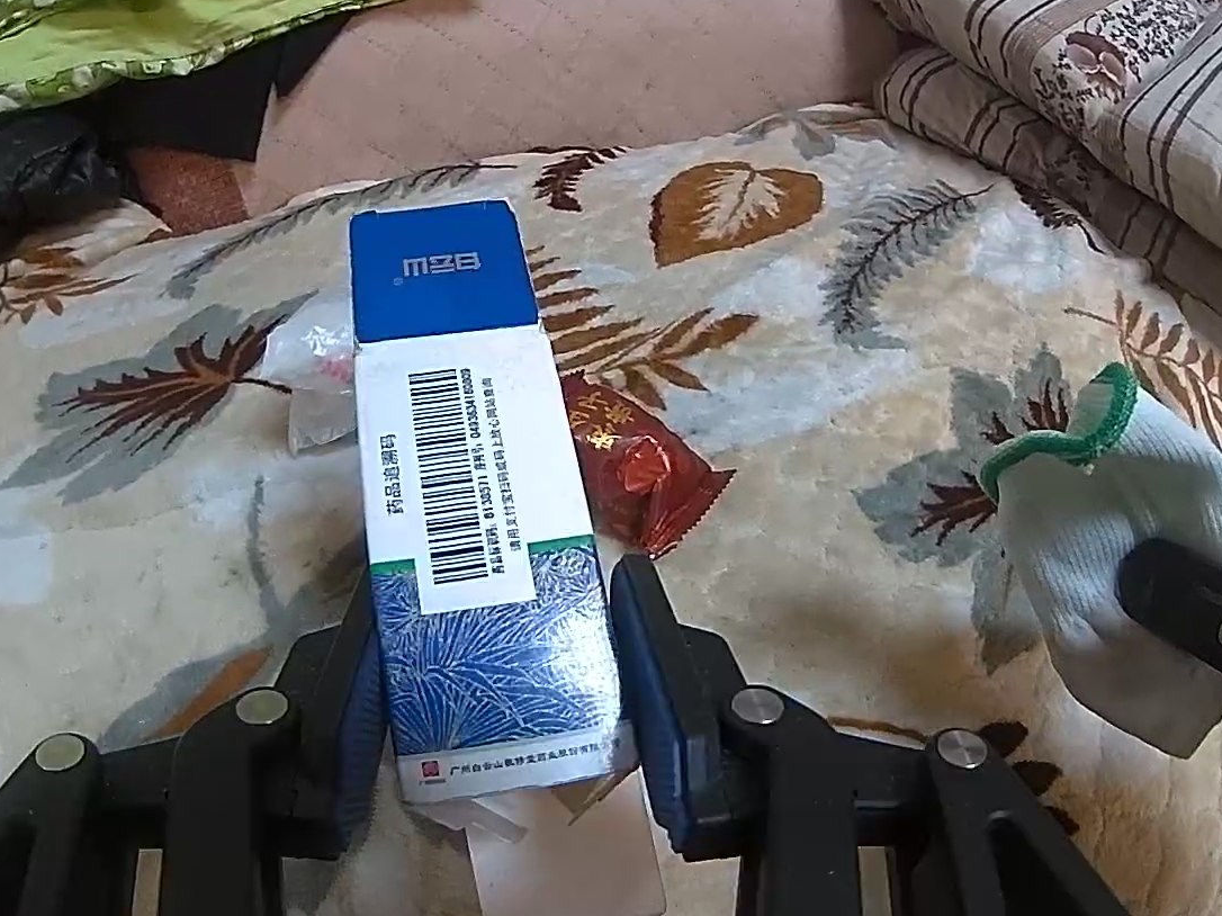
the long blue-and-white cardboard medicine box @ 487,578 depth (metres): 0.099
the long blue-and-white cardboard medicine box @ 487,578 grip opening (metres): 0.033
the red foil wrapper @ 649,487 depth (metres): 0.209
